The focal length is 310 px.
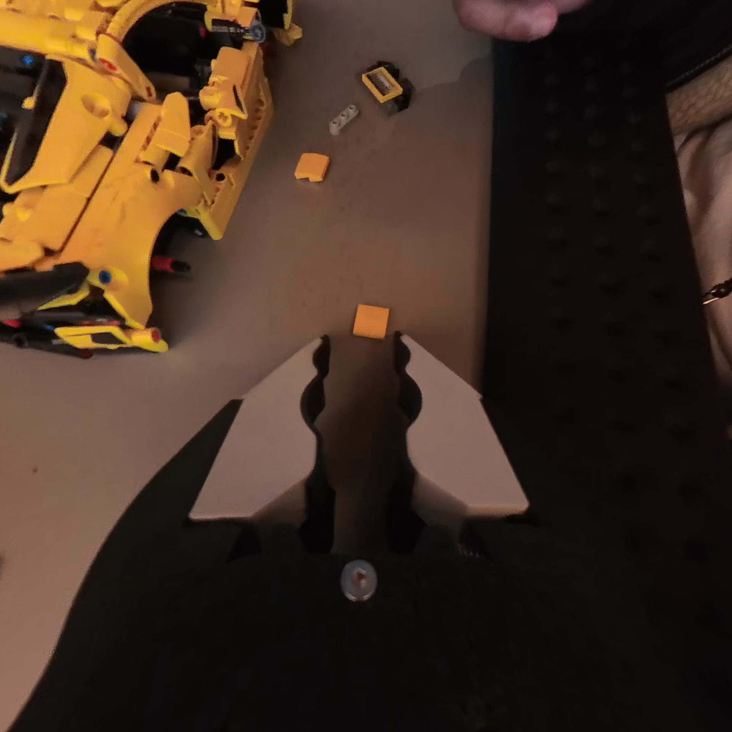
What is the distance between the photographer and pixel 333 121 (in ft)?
0.622

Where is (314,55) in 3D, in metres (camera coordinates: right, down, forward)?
(-0.035, -0.213, 0.211)

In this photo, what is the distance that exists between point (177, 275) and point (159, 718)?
172mm

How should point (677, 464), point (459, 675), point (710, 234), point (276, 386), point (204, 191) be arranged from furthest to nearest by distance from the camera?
point (710, 234) → point (204, 191) → point (677, 464) → point (276, 386) → point (459, 675)

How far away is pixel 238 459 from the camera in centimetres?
7.5

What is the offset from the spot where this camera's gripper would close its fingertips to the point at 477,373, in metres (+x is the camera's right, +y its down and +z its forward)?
(0.056, 0.018, 0.001)

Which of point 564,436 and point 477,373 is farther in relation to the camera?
point 477,373

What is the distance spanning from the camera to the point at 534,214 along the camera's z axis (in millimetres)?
158

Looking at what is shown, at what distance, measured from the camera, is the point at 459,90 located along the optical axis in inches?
8.11

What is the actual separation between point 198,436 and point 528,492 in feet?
0.267

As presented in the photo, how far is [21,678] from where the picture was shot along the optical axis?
11.5 cm

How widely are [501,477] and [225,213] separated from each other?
0.182m

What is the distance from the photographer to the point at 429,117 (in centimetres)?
19.9

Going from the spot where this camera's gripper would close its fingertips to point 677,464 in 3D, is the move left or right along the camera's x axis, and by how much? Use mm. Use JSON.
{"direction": "right", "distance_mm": 126}

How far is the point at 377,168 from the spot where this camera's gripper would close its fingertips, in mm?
110

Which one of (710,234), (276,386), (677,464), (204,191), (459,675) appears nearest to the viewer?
(459,675)

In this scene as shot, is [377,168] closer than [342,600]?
No

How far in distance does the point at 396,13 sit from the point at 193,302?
259 mm

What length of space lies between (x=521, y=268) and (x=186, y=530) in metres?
0.165

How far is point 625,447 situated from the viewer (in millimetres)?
125

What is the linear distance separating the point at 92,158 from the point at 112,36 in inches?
1.76

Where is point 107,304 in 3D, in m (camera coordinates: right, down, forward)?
(-0.099, -0.024, 0.117)

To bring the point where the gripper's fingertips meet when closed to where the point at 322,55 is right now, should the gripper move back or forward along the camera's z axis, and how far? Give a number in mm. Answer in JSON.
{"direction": "forward", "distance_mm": 58}

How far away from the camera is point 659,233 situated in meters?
0.154

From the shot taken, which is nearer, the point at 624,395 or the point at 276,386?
the point at 276,386

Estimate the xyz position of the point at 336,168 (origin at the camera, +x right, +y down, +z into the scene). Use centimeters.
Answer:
(-1.8, -11.9, 18.5)

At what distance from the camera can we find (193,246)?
16.8 cm
